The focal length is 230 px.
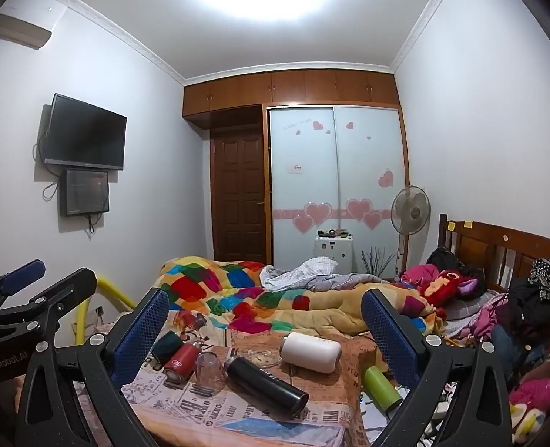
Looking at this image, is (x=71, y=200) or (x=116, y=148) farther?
(x=116, y=148)

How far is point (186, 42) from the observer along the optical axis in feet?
5.041

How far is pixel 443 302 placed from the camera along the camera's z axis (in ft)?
2.742

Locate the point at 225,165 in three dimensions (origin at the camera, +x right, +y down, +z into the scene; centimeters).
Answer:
(-68.6, -81.3, 308.4)

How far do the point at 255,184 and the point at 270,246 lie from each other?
1000 mm

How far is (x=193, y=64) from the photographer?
197.9 centimetres

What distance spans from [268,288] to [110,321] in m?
1.268

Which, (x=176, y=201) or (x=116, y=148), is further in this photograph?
(x=176, y=201)

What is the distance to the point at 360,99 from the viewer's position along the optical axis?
6.986 ft

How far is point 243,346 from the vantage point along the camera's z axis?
2.297ft

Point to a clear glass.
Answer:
(210, 370)

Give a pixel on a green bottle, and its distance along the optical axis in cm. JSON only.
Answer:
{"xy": [381, 385], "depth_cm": 48.4}

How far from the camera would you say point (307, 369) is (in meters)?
0.480

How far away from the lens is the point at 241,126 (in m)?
2.991

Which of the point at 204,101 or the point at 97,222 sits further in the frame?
the point at 204,101

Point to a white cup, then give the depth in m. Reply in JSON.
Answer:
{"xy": [312, 349], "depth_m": 0.463}

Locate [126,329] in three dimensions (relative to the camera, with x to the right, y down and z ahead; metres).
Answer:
(-0.065, 0.047, 0.077)

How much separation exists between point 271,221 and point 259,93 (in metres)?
1.454

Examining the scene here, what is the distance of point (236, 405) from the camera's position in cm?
36.7

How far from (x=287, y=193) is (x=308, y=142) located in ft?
1.956

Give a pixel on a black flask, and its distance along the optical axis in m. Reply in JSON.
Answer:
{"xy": [265, 385], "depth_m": 0.376}

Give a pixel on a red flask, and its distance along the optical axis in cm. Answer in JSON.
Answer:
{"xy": [180, 359], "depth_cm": 44.5}
